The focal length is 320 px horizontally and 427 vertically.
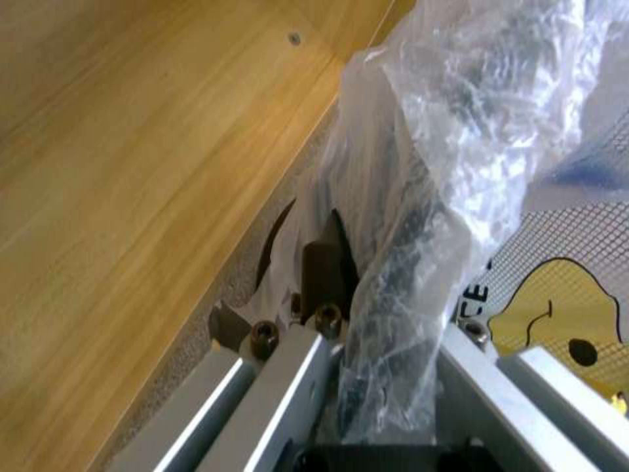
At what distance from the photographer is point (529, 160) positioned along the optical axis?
0.097m

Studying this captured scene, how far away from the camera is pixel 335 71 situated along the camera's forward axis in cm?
38.3

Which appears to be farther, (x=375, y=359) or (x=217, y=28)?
(x=217, y=28)

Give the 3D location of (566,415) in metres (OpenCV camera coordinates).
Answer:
(0.058, 0.031, 0.073)

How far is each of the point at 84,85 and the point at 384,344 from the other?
0.311 meters

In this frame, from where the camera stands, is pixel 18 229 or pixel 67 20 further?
pixel 67 20

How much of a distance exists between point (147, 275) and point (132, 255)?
17 millimetres

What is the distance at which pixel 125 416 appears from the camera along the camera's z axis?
23.5 centimetres

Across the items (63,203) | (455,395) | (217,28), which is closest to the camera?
(455,395)

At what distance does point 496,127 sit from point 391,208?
0.117 feet

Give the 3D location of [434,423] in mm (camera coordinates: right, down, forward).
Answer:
(34, 39, 90)

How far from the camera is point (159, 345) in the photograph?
0.808 feet

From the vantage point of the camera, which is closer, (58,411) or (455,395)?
(455,395)

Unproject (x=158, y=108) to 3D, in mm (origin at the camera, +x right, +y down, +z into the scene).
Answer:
(-143, -90, 293)

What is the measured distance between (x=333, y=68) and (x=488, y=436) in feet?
1.188

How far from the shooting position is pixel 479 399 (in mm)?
75

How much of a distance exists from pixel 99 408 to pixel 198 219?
0.419ft

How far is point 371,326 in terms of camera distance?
94 millimetres

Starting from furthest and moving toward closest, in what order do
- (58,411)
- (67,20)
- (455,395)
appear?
(67,20), (58,411), (455,395)

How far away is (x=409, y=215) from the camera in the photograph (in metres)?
0.093

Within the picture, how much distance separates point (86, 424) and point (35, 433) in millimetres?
28

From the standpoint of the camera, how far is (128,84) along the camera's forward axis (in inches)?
11.36

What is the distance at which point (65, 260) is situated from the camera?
23.6cm
